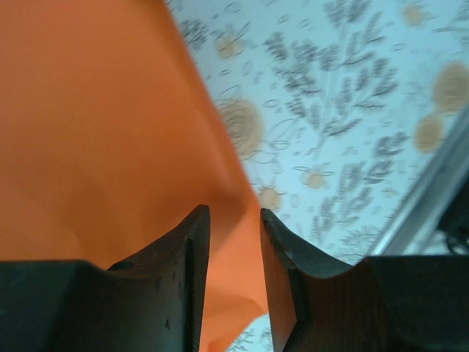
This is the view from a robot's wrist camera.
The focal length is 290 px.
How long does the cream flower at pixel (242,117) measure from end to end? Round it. Roughly 4 cm.
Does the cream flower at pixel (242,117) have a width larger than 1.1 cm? Yes.
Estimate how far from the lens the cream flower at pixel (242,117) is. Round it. It's roughly 19 cm from the lens.
